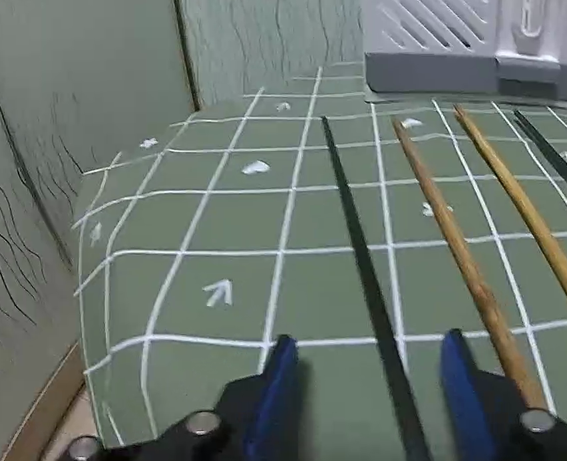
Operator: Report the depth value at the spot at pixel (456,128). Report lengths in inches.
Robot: 10.0
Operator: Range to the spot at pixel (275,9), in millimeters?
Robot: 688
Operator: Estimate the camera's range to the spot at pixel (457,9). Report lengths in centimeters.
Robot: 24.9
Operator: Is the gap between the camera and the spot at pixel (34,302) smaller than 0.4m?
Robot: No.
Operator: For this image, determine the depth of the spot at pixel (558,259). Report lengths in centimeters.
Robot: 14.4
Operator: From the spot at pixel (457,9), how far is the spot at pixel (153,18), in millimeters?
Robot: 662
